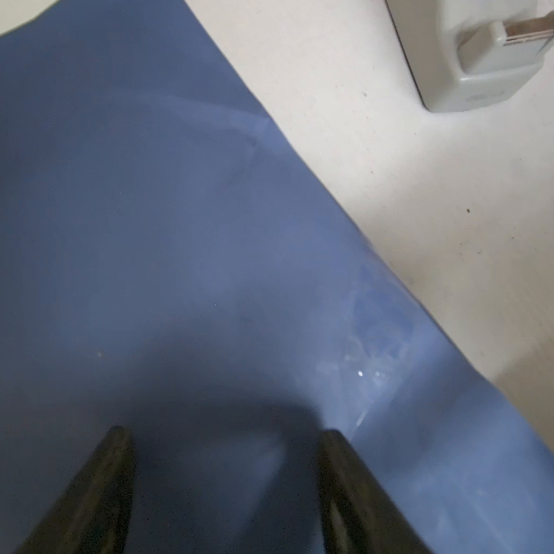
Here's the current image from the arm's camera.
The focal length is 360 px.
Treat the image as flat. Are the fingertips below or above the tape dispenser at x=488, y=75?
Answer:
below
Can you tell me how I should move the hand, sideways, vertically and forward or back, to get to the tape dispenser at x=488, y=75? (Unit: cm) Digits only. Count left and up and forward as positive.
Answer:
-12.7, +7.9, +12.3
